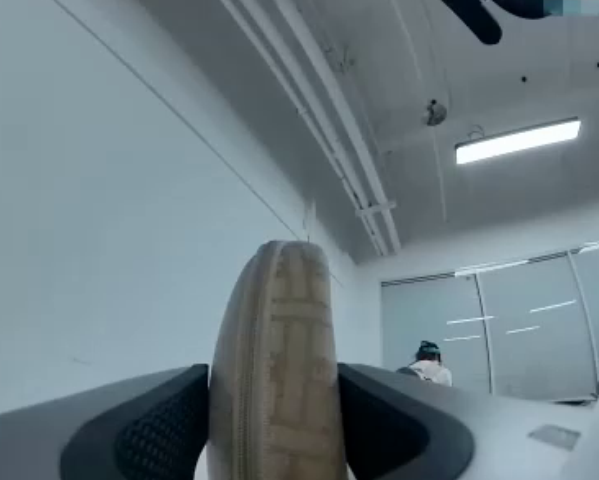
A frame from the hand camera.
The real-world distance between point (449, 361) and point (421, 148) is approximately 7.3 feet.
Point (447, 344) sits 7.1 feet from the camera.
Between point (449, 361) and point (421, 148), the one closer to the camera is point (449, 361).
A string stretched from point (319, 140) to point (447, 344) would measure 7.2 feet.
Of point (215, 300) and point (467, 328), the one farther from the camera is point (467, 328).
